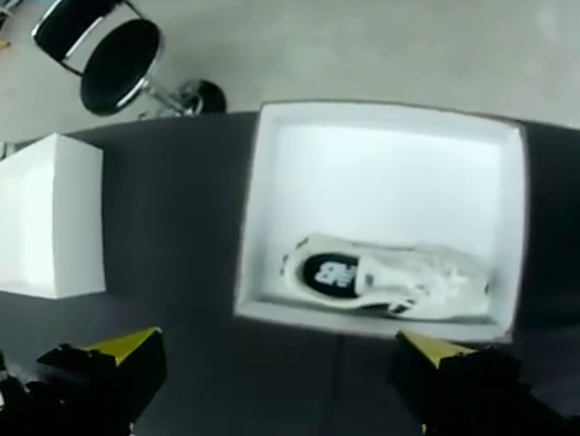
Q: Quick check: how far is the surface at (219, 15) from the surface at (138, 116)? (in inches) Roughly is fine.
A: 27 in.
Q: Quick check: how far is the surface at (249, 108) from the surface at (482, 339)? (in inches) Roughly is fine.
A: 50 in.
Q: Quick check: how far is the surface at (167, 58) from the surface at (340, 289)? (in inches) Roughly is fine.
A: 63 in.
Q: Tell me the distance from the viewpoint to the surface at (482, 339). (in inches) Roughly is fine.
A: 13 in.
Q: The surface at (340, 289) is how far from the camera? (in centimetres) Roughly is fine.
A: 43 cm.
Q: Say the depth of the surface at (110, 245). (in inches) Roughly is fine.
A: 23 in.
